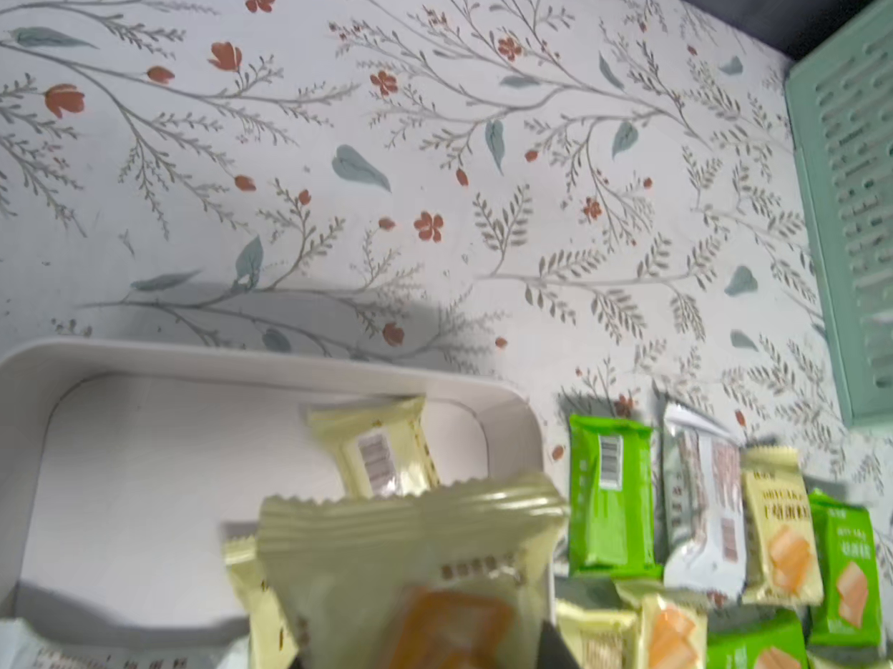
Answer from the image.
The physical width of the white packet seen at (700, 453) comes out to 4.3 centimeters.
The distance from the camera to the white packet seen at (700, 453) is 25.7 centimeters.
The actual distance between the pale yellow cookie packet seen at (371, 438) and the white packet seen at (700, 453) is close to 17.8 centimeters.
